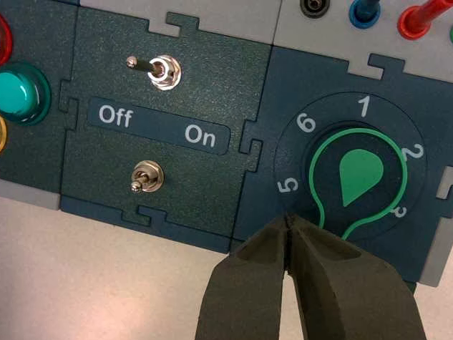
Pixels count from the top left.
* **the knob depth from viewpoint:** 0.129 m
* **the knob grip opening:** 0.041 m
